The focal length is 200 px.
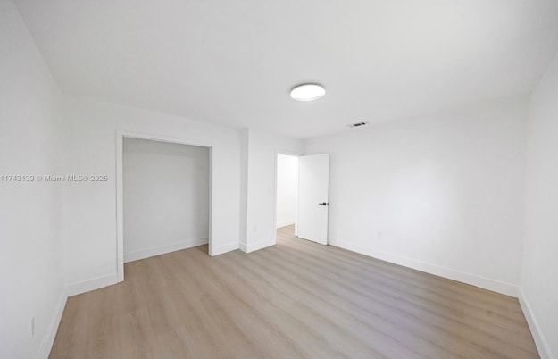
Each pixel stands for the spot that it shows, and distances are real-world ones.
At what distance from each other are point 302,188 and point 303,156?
0.81 meters

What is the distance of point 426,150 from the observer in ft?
10.3

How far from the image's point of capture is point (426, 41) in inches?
56.0

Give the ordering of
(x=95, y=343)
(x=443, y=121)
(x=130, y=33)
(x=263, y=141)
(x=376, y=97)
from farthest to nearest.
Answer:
1. (x=263, y=141)
2. (x=443, y=121)
3. (x=376, y=97)
4. (x=95, y=343)
5. (x=130, y=33)

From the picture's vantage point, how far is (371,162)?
3.78m

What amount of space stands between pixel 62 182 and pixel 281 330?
3050mm

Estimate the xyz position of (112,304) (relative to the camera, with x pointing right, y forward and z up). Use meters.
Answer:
(-1.96, 2.30, -1.46)

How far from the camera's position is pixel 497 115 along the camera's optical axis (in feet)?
8.47

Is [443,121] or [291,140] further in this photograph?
[291,140]

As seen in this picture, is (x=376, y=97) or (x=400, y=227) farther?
(x=400, y=227)

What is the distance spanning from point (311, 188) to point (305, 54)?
11.4 ft

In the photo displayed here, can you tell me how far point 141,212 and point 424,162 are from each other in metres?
5.00

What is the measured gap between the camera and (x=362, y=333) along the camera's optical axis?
1902mm

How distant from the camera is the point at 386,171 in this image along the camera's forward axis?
3.59 meters

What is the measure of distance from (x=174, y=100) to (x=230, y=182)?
6.00ft

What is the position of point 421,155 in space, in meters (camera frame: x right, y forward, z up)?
(2.32, 3.19, 0.39)

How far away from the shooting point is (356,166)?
401 centimetres

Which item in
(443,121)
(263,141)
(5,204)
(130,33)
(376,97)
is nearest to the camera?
(5,204)

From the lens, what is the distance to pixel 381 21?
125 cm

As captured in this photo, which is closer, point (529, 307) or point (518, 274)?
point (529, 307)

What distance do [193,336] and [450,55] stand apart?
3331 mm

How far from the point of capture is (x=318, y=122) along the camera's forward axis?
11.5 ft

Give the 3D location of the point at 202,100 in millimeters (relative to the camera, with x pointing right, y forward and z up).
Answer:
(-1011, 2566, 1041)
